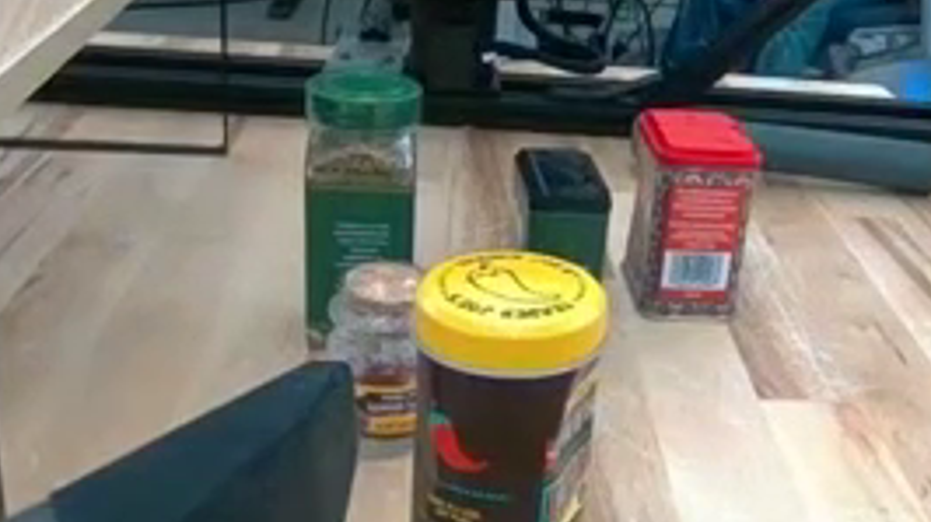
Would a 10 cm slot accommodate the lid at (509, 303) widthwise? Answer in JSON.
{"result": true}

